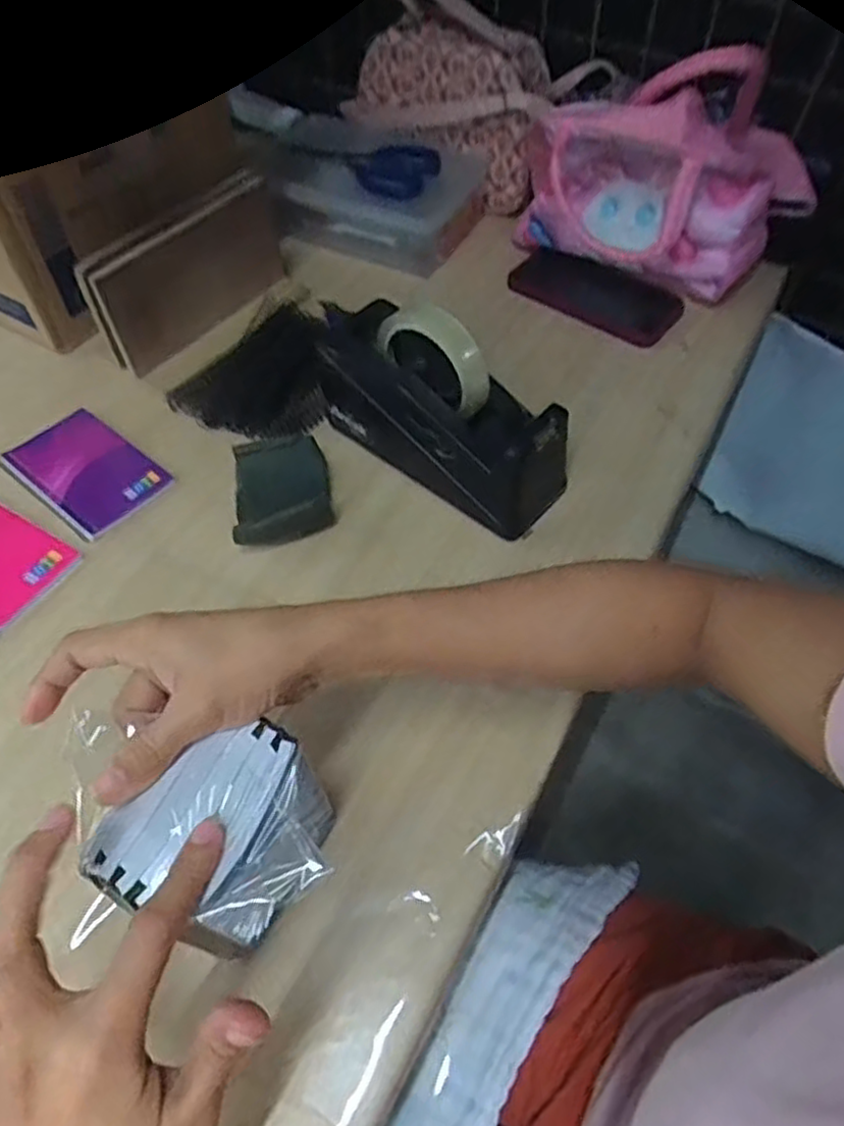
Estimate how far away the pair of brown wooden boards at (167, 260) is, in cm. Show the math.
Opposite edges: (96, 324), (276, 221)
Actual size ≈ 19.5 cm
Size in the image = sqrt((276 - 96)^2 + (324 - 221)^2) = 207 px
Focal length ≈ 700 px
Distance from the camera = focal length * actual size / size in the image = 700 * 19.5 / 207 = 65.9 cm
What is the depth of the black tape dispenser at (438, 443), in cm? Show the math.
Opposite edges: (320, 345), (565, 490)
Actual size ≈ 21.6 cm
Size in the image = sqrt((565 - 320)^2 + (490 - 345)^2) = 285 px
Distance from the camera = focal length * actual size / size in the image = 700 * 21.6 / 285 = 53.1 cm
